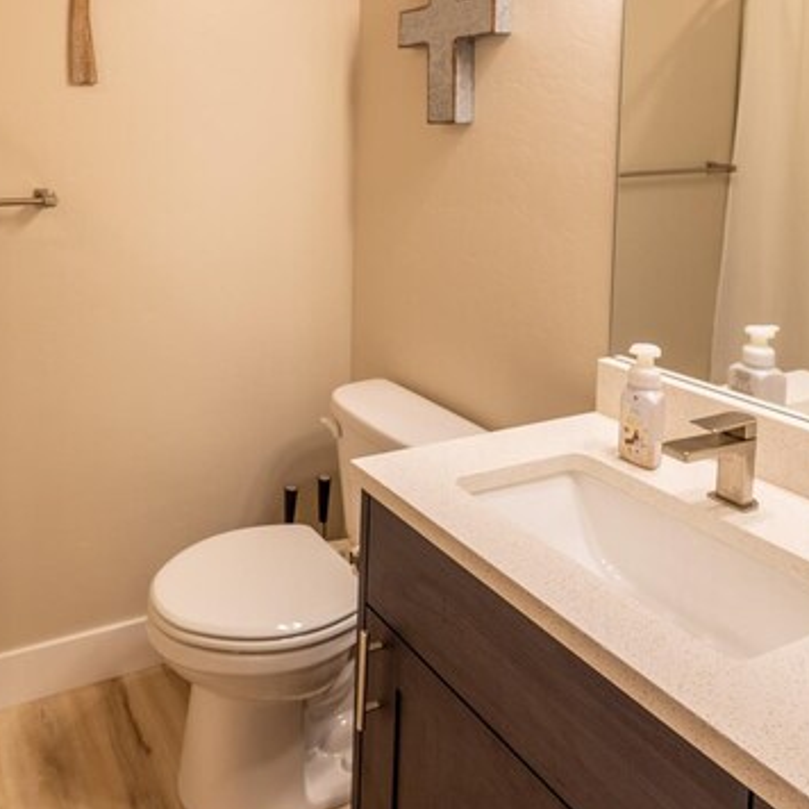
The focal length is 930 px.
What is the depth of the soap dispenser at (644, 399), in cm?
129.1
